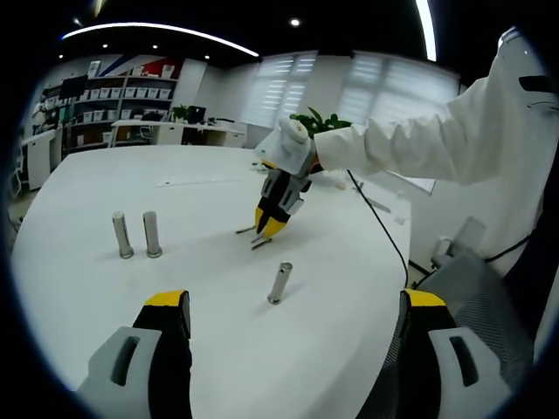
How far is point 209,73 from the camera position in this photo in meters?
3.703

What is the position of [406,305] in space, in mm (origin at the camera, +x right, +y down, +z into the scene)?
(63, 50, 76)

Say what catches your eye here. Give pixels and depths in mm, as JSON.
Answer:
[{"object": "white sleeve", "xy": [419, 140], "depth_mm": 218}]

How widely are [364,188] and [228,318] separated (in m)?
1.236

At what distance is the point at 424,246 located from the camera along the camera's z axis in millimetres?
1865

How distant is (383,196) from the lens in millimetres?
1194

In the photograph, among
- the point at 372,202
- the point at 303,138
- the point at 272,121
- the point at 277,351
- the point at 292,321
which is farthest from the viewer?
the point at 272,121

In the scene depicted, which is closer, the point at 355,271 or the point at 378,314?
the point at 378,314

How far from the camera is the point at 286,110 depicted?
2910 mm

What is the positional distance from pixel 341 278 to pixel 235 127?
3.853m

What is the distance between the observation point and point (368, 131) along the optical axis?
253mm

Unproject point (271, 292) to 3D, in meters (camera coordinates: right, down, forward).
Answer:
(-0.024, 0.101, 0.216)

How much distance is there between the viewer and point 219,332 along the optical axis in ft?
0.509

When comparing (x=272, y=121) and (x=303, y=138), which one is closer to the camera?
(x=303, y=138)

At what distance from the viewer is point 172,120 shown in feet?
8.124

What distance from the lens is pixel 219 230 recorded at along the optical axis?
31.8 cm

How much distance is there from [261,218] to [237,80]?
194.80 inches

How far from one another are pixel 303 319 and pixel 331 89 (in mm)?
2996
